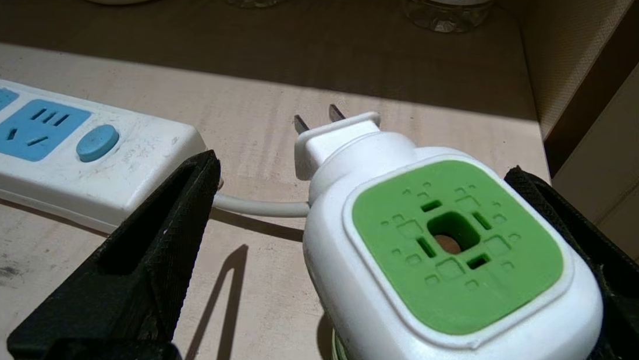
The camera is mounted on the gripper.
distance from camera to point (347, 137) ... 99 millimeters
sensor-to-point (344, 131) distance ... 101 millimeters
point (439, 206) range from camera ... 79 millimeters
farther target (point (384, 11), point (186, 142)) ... point (384, 11)
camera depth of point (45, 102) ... 186 millimeters
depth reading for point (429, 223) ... 76 millimeters
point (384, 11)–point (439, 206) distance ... 264 millimeters
